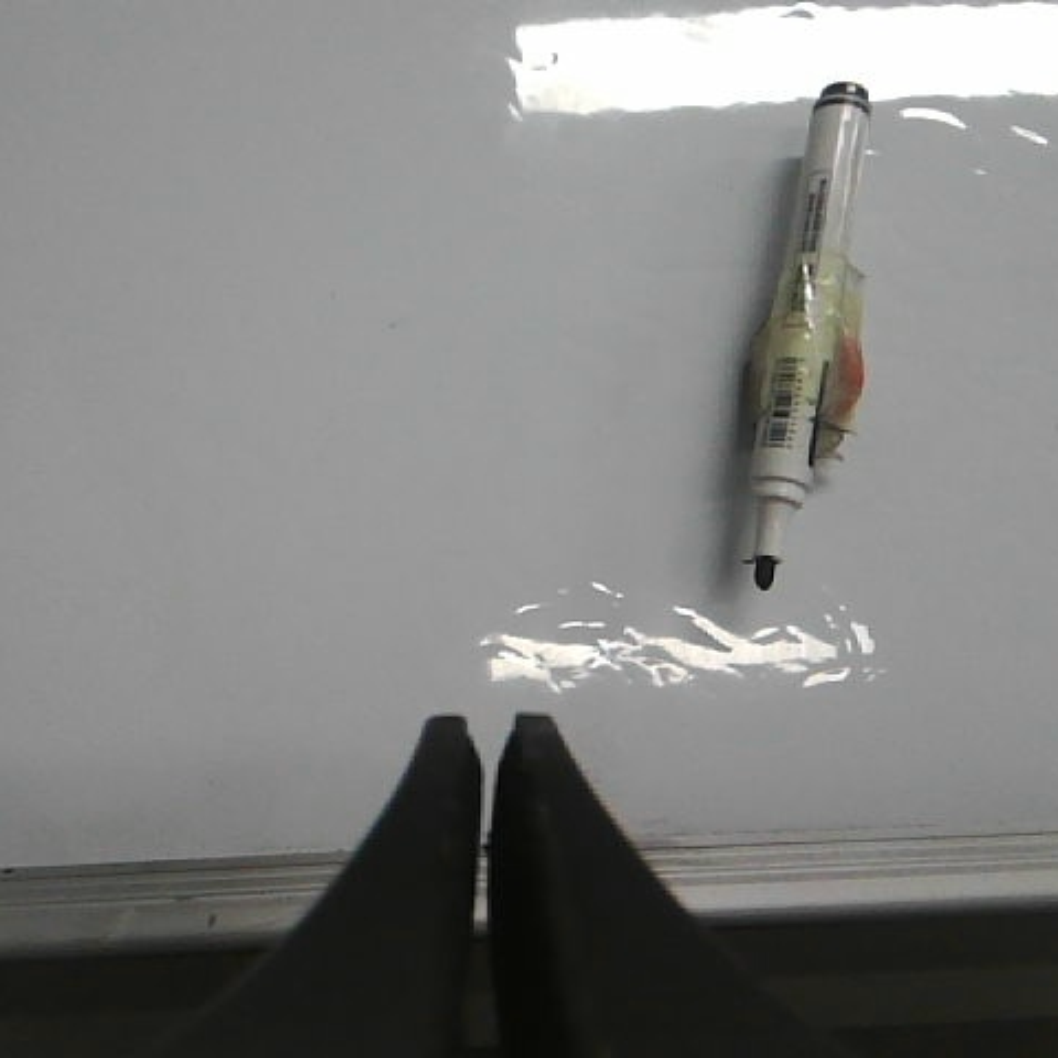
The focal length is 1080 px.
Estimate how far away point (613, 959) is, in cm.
7.1
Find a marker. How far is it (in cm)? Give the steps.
Location: (807, 369)
Edges: (760, 334), (859, 337)
Size in pixels = √((859 − 760)² + (337 − 334)²) = 99 px
Actual size ≈ 2.7 cm
Distance = focal length × actual size ÷ size in pixels = 1080 × 2.7 ÷ 99 = 29.5 cm
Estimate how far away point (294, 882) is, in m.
0.255
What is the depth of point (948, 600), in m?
0.286
